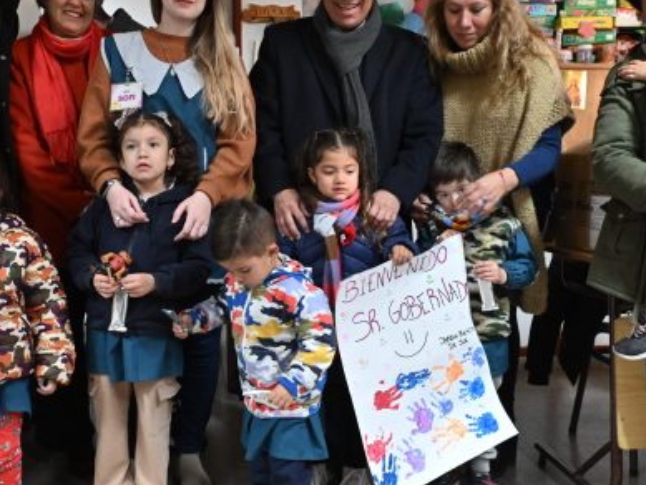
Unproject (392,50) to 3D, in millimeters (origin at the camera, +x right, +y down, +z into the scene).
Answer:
(187, -517, 2272)

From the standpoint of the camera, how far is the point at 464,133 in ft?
7.71

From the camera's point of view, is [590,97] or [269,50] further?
[590,97]

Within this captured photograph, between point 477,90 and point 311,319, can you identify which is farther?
point 477,90

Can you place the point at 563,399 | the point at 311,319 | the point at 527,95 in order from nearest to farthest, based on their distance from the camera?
the point at 311,319
the point at 527,95
the point at 563,399

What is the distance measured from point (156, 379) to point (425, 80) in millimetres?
1061

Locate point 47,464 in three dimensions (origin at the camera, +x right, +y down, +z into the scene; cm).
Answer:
(-88, 71, 265)

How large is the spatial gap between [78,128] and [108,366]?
0.62 m

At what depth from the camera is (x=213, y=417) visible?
3.14m

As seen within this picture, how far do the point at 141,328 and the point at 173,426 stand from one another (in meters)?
0.73

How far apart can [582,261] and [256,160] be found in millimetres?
1071

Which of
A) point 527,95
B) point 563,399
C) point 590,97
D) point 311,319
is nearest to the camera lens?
point 311,319

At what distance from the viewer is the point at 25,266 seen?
1.93 m

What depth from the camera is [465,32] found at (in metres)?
2.25

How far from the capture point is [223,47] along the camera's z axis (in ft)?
7.10

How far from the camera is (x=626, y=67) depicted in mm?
2069

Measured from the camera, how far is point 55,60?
2.25 metres

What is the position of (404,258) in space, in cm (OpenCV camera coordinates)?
(20, 4, 211)

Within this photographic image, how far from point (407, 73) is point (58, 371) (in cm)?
117

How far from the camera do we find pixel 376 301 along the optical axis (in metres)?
2.12

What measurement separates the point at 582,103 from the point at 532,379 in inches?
49.3

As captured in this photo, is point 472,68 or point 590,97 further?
point 590,97

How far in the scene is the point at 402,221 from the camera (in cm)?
222
